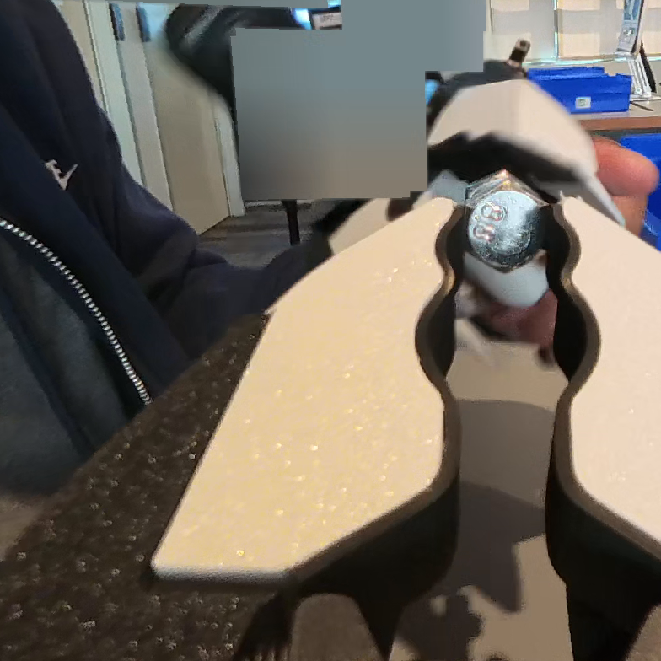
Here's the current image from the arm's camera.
distance the spot at pixel 476,528 to the spot at pixel 459,121 (cm) ... 17.9
the spot at pixel 459,121 z distance from camera (cm) ... 20.1
depth of the spot at pixel 572,402 (cm) ... 7.9
